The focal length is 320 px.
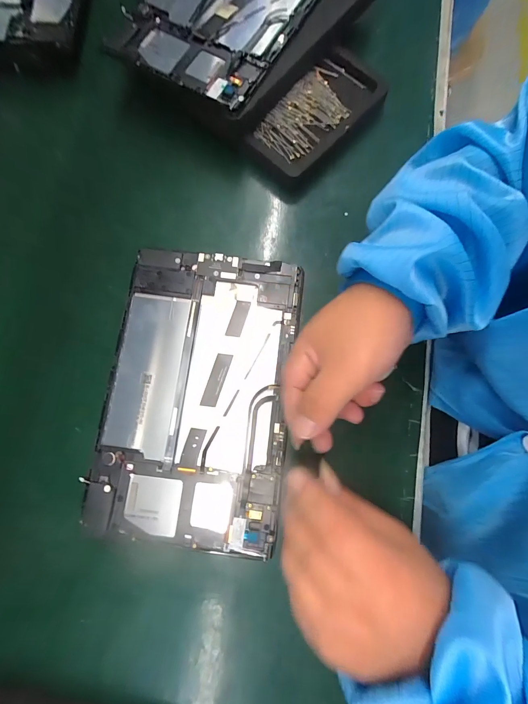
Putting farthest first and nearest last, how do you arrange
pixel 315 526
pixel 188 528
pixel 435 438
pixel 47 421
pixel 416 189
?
pixel 435 438 > pixel 47 421 > pixel 188 528 > pixel 416 189 > pixel 315 526

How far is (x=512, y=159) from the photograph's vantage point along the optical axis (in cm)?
19.5

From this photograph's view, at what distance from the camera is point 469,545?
0.786ft

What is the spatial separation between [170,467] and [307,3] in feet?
1.482

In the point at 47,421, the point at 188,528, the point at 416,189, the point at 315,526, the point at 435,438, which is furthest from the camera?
the point at 435,438

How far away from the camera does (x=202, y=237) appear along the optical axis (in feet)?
1.034

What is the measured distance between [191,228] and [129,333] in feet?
0.399

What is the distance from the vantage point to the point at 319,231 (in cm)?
30.5

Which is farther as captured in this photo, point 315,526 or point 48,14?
point 48,14

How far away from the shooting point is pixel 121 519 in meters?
0.246

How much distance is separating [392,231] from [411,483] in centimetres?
20.2

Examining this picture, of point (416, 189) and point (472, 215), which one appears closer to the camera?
point (472, 215)

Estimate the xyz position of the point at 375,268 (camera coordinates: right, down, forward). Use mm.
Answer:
(62, -47, 179)

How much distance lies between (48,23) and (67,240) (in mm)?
231

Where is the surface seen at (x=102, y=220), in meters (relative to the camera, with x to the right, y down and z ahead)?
(-0.162, -0.132, 0.322)

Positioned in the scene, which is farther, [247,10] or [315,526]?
[247,10]

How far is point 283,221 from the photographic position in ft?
1.030

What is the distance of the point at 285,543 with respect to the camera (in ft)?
0.591

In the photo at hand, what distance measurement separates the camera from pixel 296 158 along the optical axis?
0.317 meters

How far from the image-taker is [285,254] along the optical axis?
1.007 ft

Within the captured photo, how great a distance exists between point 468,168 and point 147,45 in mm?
309

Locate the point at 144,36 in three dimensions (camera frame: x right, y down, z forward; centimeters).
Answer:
(-11.1, -29.6, 30.0)

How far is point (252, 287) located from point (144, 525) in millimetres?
211
